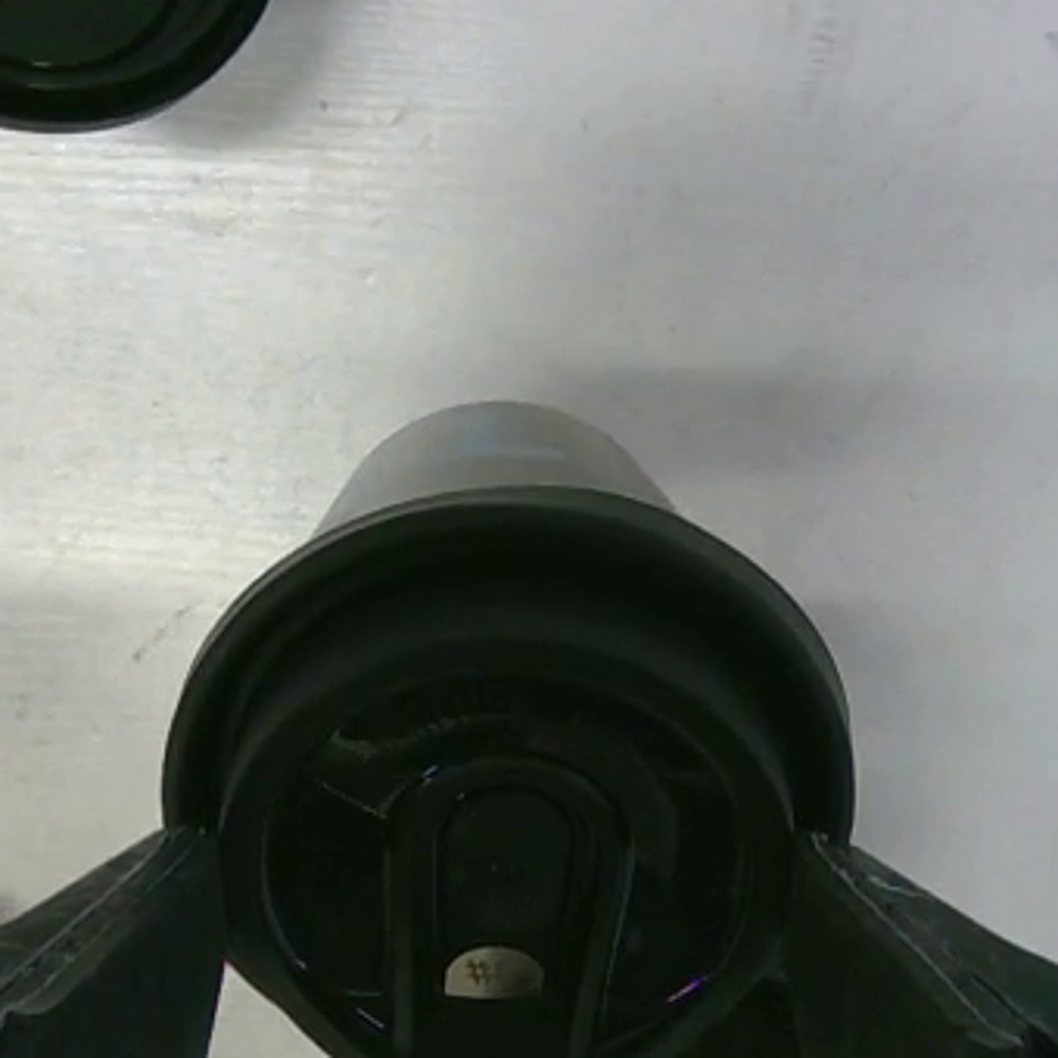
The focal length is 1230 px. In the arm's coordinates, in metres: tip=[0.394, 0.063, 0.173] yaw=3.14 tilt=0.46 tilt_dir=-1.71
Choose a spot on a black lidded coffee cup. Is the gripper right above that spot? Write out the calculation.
Black lidded coffee cup: pixel (508, 785)
Spot straight below the gripper: (482, 778)
Offset right in the image ≈ 0.003 m
Offset up in the image ≈ 0.003 m
Image right, in the arm's axes = (cos(yaw), sin(yaw)) = (cos(3.14), sin(3.14)) = (-1.000, 0.002)
Image up, in the arm's axes = (-sin(yaw), cos(yaw)) = (-0.002, -1.000)
Move = offset right × image right + offset up × image up = 0.003 × (-1.000, 0.002) + 0.003 × (-0.002, -1.000) = (-0.003, -0.003) m
Target = tip + move = (0.394, 0.063) + (-0.003, -0.003) = (0.391, 0.060) m
Length of the move = √((-0.003)² + (-0.003)²) = 0.004 m
Lined up (within 0.02 m)? 0.004 < 0.02, so yes
